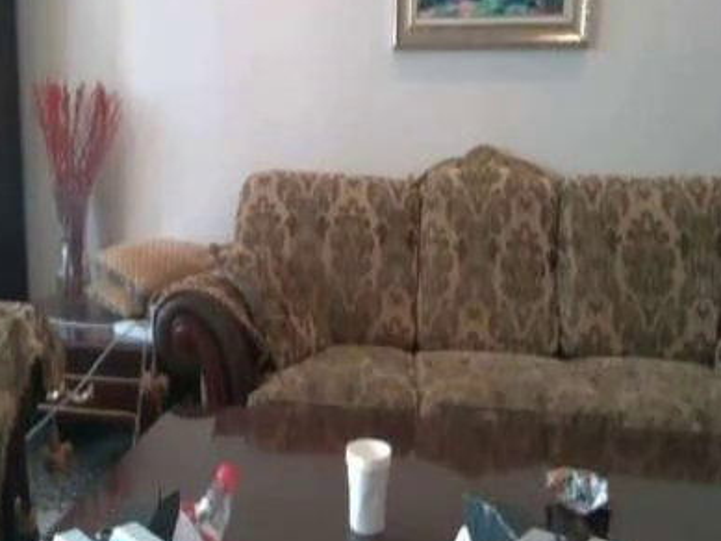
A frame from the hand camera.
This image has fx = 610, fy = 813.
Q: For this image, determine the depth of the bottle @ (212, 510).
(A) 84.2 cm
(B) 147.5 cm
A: A
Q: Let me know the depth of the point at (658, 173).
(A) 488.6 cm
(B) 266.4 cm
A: B
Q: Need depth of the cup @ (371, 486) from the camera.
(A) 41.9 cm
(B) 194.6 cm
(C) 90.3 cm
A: C
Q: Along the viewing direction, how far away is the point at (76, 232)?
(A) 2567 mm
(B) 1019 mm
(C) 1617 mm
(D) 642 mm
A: A
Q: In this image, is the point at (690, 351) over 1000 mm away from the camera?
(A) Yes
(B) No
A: A
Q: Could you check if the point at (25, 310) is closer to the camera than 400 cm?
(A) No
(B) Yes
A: B
